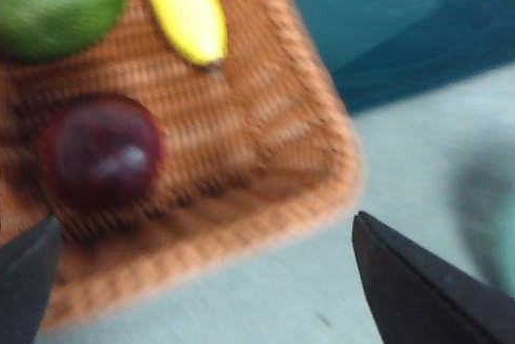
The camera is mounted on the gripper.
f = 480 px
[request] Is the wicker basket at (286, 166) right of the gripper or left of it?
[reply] right
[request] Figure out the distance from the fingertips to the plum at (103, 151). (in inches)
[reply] about 4.6 in
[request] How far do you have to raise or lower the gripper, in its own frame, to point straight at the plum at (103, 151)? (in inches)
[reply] down 1.0 in
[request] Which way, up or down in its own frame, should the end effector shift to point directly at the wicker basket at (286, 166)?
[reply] down
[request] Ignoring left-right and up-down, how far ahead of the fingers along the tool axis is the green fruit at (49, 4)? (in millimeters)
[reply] about 149 mm
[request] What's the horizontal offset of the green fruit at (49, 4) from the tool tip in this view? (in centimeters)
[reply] left 8.3 cm
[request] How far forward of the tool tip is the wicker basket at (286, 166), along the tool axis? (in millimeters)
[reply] about 146 mm
